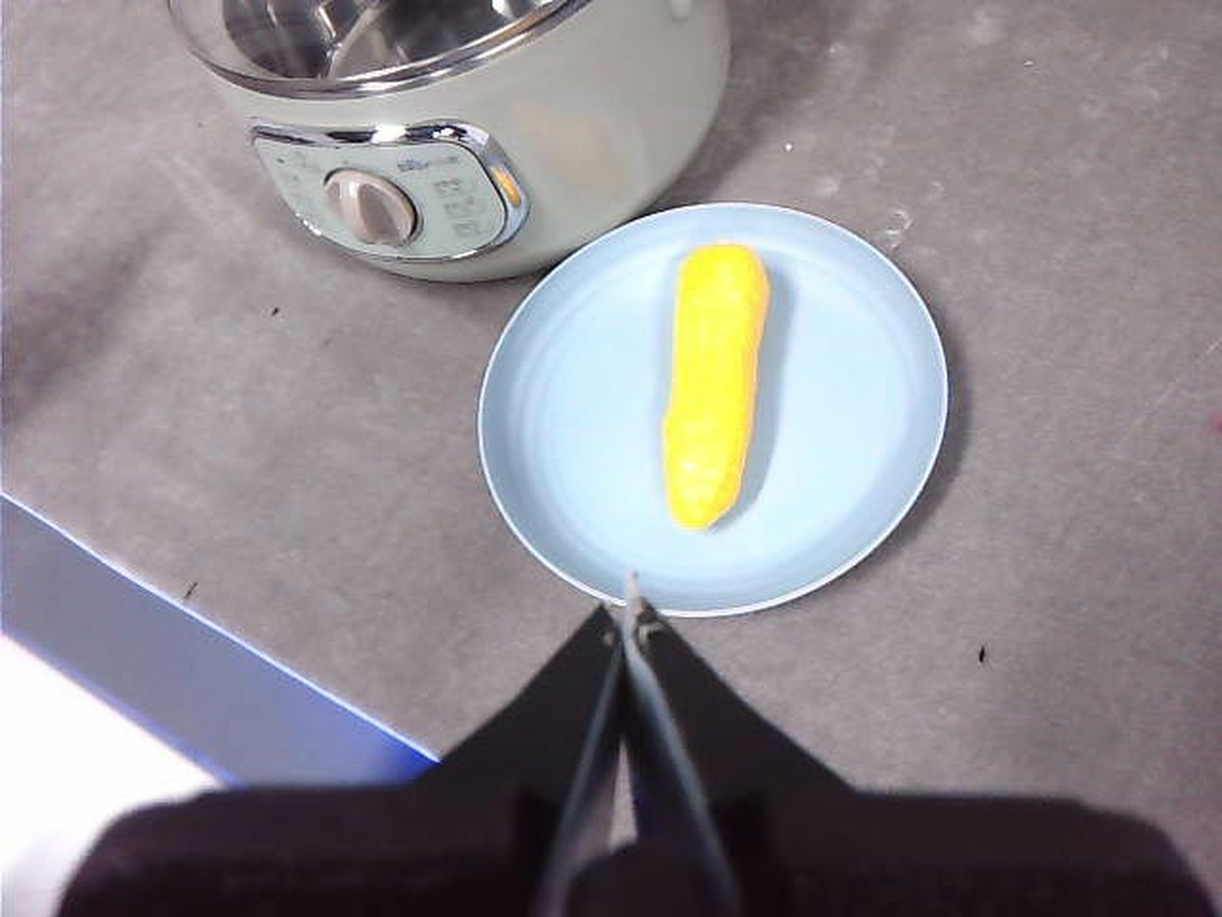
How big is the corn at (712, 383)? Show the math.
Actual size: about 12.9 cm
Opposite edges: (696, 530), (728, 243)
Apparent size = sqrt((728 - 696)^2 + (530 - 243)^2) = 289 px
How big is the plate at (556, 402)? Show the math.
Actual size: about 20.2 cm
Opposite edges: (478, 409), (946, 409)
Apparent size = 946 - 478 = 468 px
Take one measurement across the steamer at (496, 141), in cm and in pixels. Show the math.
Actual size: about 20.6 cm
Opposite edges: (251, 141), (701, 141)
Apparent size = 701 - 251 = 450 px
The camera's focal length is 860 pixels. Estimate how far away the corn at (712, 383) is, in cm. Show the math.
Distance from the camera = focal length * actual size / apparent size = 860 * 12.9 / 289 = 38.4 cm
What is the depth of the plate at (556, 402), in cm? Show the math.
Distance from the camera = focal length * actual size / apparent size = 860 * 20.2 / 468 = 37.1 cm
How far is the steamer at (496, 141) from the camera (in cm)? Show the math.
Distance from the camera = focal length * actual size / apparent size = 860 * 20.6 / 450 = 39.4 cm
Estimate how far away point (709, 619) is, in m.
0.349
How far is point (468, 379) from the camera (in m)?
0.428
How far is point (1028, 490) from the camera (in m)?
0.345
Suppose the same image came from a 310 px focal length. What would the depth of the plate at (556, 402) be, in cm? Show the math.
Distance from the camera = focal length * actual size / apparent size = 310 * 20.2 / 468 = 13.4 cm
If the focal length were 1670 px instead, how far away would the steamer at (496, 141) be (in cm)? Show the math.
Distance from the camera = focal length * actual size / apparent size = 1670 * 20.6 / 450 = 76.4 cm
